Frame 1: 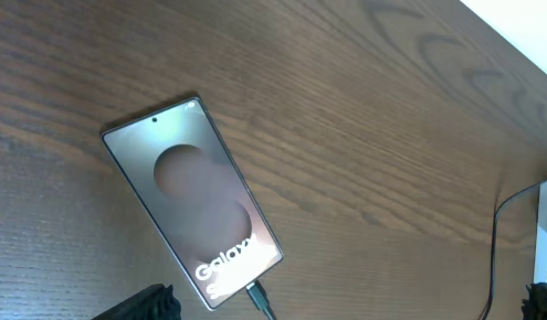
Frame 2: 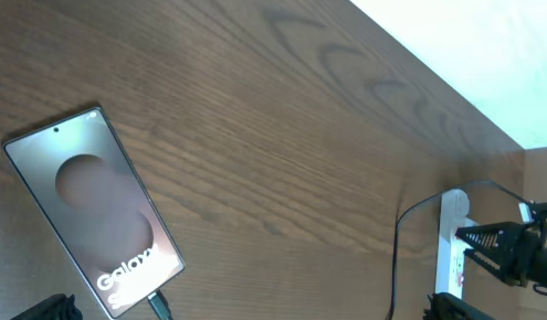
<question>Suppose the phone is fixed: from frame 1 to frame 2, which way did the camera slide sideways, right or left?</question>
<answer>right</answer>
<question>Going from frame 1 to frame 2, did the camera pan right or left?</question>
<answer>right</answer>
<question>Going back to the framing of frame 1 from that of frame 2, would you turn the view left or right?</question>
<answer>left</answer>
